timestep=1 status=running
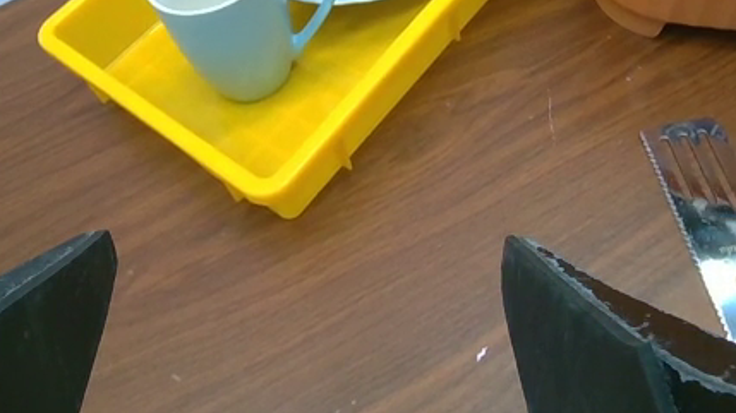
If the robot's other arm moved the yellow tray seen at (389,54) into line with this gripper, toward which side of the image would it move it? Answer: left
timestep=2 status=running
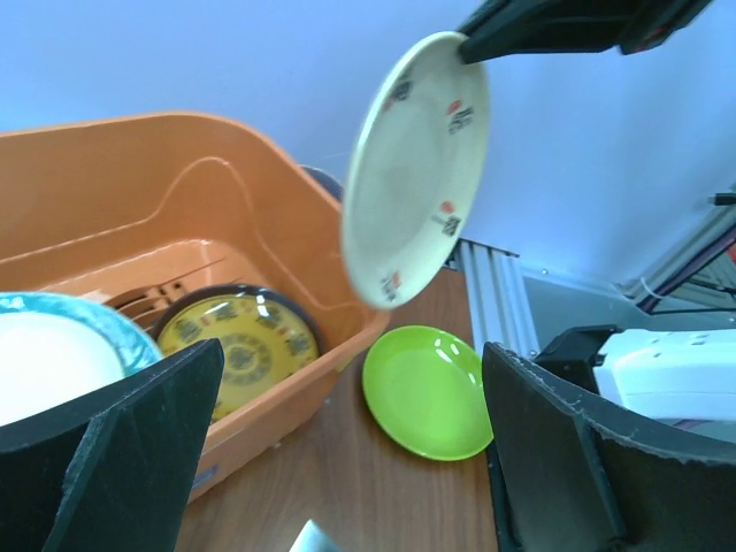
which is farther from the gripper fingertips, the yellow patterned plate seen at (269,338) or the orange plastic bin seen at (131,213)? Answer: orange plastic bin
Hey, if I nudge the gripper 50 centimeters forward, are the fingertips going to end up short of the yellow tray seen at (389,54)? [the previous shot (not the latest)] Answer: No
